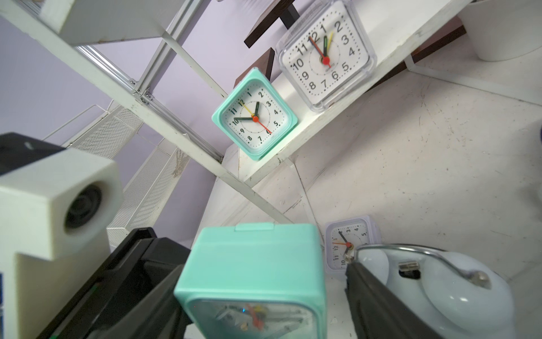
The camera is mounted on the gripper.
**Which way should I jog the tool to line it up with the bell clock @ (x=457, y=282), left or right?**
Right

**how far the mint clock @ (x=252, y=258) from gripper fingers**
27 millimeters

